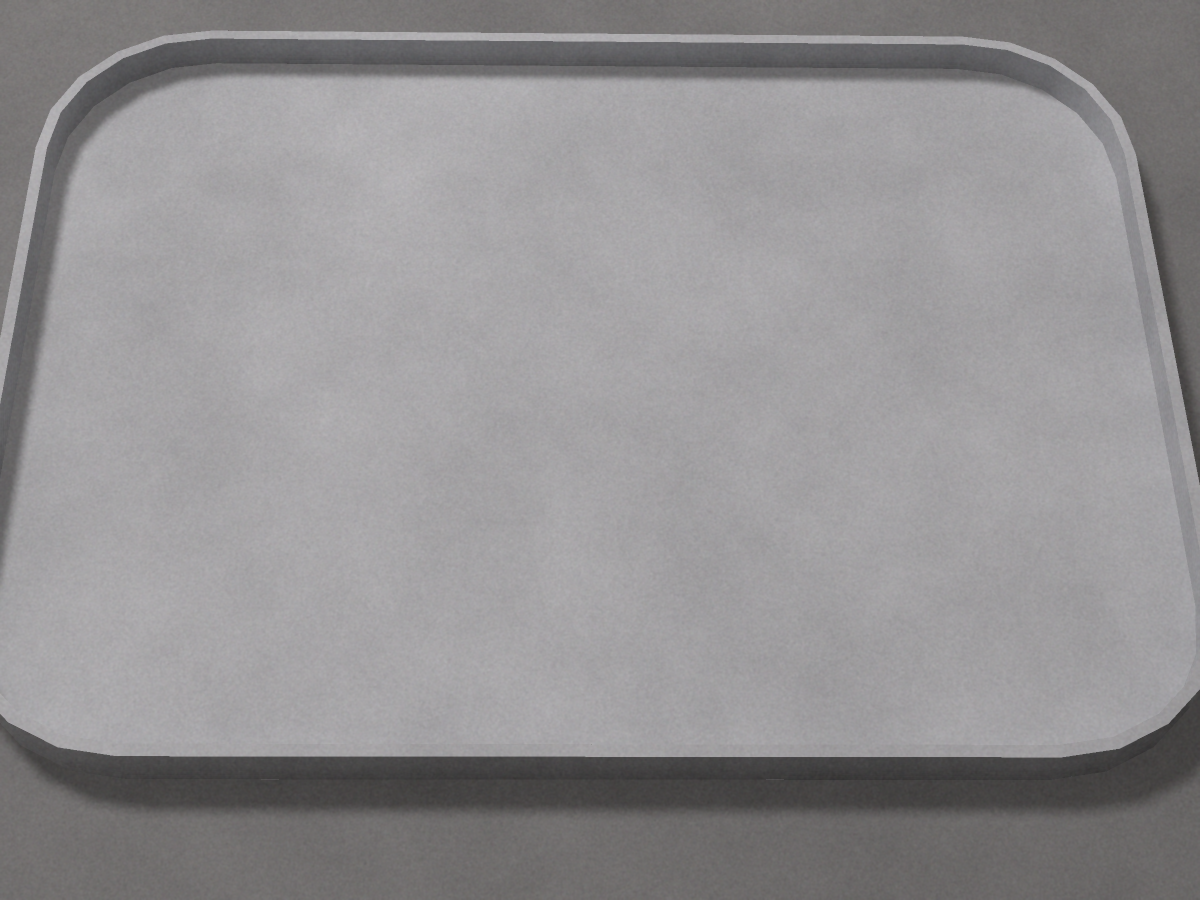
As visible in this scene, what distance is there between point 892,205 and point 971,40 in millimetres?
57

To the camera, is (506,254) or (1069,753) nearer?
(1069,753)

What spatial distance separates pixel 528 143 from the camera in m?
0.538

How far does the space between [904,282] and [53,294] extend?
21.7 centimetres

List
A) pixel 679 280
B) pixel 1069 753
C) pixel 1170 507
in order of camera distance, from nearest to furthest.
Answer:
pixel 1069 753 < pixel 1170 507 < pixel 679 280

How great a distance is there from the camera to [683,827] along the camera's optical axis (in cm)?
43.9

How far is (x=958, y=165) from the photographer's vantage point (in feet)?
1.761

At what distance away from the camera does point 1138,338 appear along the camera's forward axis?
0.508 meters

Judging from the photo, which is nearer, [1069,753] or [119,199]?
[1069,753]

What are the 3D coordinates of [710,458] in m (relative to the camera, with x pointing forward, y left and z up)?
(0.486, -0.027, -0.002)

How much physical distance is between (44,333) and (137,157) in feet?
0.196

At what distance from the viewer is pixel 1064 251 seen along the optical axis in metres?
0.522

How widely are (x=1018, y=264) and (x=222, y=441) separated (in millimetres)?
208

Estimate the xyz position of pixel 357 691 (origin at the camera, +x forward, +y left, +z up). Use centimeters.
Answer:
(45.2, 5.5, -5.4)

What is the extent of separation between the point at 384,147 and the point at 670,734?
0.607ft

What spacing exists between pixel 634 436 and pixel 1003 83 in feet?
0.510

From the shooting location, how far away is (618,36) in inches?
21.52

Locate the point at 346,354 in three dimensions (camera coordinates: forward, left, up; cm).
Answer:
(50.1, 6.3, 2.4)

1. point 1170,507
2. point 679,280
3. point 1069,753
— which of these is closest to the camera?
point 1069,753

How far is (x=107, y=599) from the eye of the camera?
463 millimetres

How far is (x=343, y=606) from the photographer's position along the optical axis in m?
0.463

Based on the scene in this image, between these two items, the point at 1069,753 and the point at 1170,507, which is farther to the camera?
the point at 1170,507

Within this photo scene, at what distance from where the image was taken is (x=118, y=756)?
0.432 m
